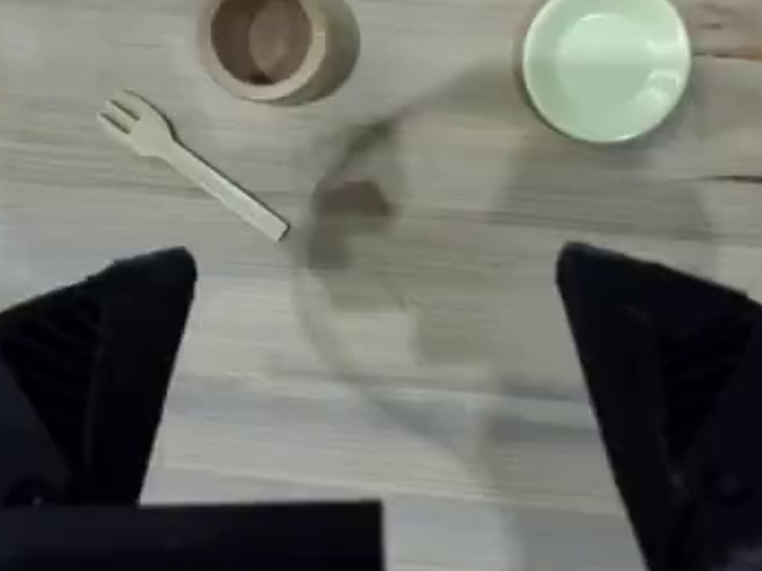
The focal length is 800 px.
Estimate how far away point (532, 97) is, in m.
0.390
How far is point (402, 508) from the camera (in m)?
0.425
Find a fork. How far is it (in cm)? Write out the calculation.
Location: (192, 170)
Edges: (105, 101), (288, 231)
Span in the image = sqrt((288 - 105)^2 + (231 - 101)^2) = 224 px
True span: about 11.6 cm
Distance = focal length * true span / span in the image = 800 * 11.6 / 224 = 41.4 cm
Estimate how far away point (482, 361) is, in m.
0.416
